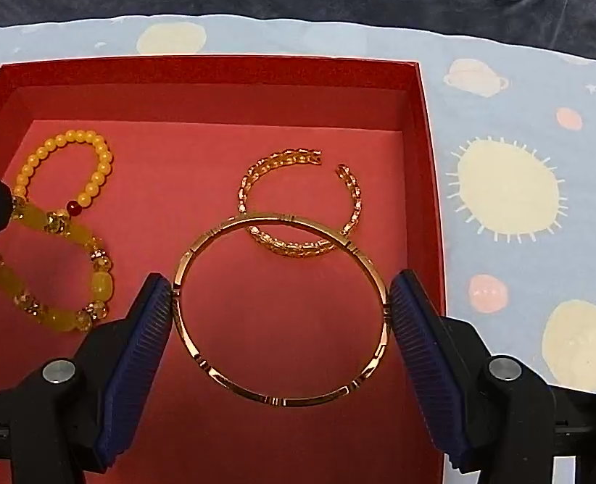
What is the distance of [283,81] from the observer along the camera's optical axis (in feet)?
0.695

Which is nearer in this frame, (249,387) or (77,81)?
(249,387)

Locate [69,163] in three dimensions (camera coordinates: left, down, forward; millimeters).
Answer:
(131, -42, 232)

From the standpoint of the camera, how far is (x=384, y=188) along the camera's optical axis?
21.7cm

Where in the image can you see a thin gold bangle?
(280,311)

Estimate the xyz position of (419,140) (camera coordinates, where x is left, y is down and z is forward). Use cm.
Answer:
(-5.3, -4.3, 18.6)

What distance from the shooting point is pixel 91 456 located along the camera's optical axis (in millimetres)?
66

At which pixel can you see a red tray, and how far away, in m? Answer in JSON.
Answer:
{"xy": [432, 192], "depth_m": 0.159}

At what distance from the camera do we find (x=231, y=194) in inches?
8.64

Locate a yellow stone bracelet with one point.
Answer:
(55,272)

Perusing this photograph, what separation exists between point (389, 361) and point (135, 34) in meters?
0.276

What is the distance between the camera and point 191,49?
10.99 inches

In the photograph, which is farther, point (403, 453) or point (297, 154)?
point (297, 154)

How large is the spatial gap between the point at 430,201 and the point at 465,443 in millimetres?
109

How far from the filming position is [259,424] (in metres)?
0.168

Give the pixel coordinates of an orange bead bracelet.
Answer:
(69, 169)

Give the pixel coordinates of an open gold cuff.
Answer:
[299,203]

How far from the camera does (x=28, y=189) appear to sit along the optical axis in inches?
8.82

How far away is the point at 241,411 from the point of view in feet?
0.560

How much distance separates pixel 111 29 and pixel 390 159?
235mm

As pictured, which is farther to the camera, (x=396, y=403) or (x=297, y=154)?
(x=297, y=154)

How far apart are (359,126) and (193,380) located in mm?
152
